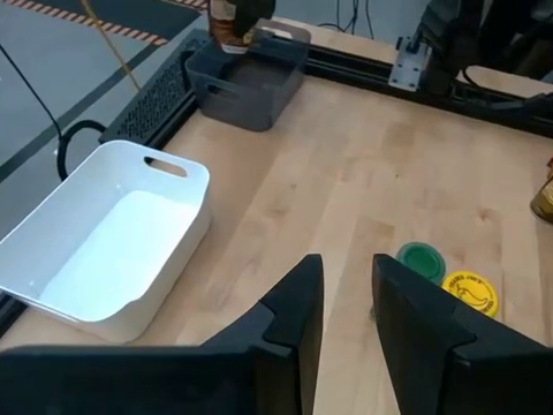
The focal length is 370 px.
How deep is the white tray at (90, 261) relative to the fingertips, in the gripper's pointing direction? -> 277 mm
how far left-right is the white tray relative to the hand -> left: 261 mm
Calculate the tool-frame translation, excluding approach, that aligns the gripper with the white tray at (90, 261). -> left: 261 mm, down: 140 mm
